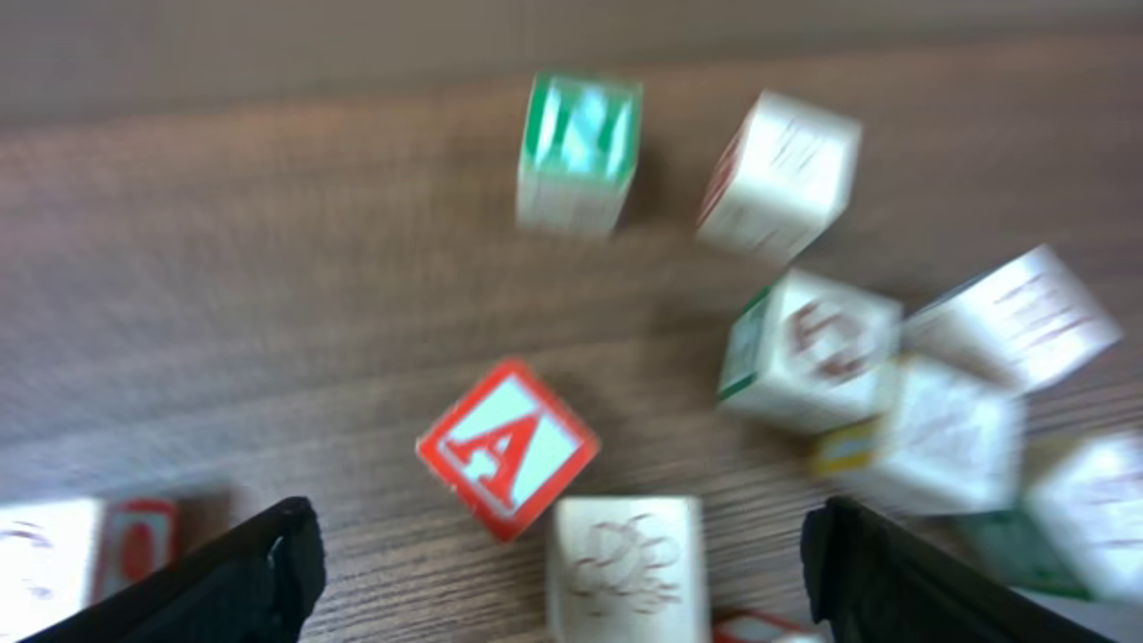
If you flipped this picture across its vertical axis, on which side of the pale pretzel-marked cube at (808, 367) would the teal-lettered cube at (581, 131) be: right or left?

right

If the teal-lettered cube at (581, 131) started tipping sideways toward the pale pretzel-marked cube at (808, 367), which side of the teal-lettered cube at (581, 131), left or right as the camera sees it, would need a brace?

right

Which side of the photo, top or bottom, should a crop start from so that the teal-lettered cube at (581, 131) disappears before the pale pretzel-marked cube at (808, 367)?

top

